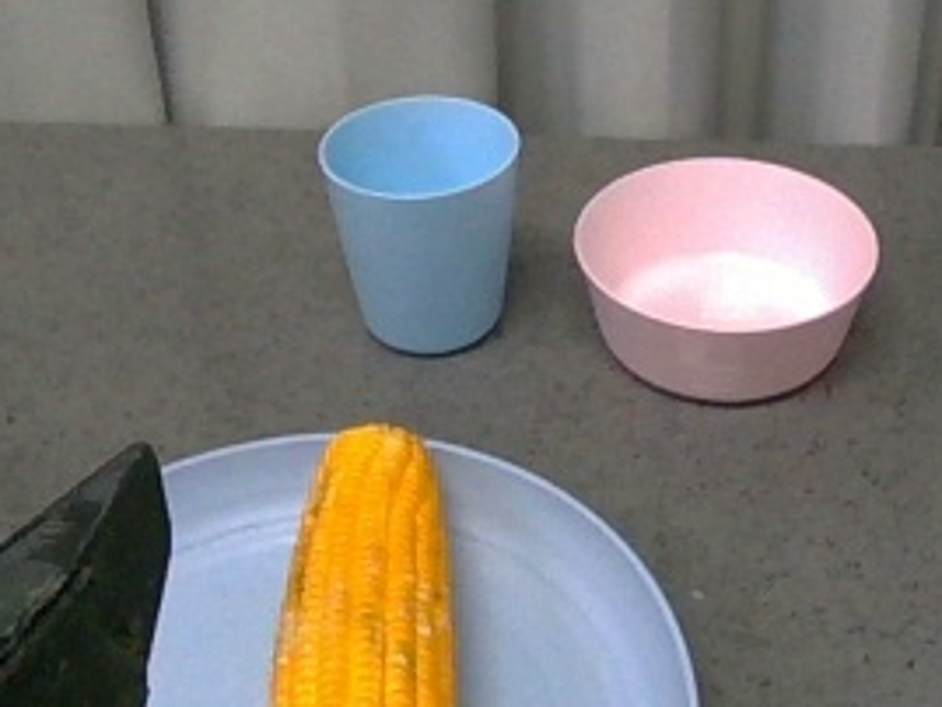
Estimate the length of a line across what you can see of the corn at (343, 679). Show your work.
True size ≈ 4.9 cm
Opposite edges: (271, 679), (456, 679)
Size in the image = 456 - 271 = 185 px
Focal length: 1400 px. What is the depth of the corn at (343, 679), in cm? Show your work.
Distance = focal length * true size / size in the image = 1400 * 4.9 / 185 = 37.1 cm
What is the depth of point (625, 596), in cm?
42.5
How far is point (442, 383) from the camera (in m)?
0.547
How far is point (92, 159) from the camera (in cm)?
69.8
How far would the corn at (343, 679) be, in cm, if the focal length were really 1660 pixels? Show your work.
Distance = focal length * true size / size in the image = 1660 * 4.9 / 185 = 44.0 cm
